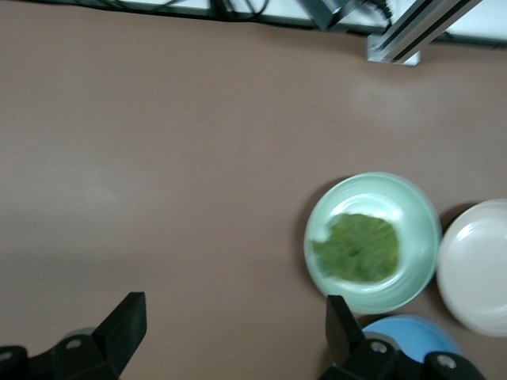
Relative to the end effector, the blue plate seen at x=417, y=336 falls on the right.
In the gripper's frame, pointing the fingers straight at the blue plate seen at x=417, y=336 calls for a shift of 0.252 m to the right and 0.176 m down.
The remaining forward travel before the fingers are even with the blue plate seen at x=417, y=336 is 0.276 m.
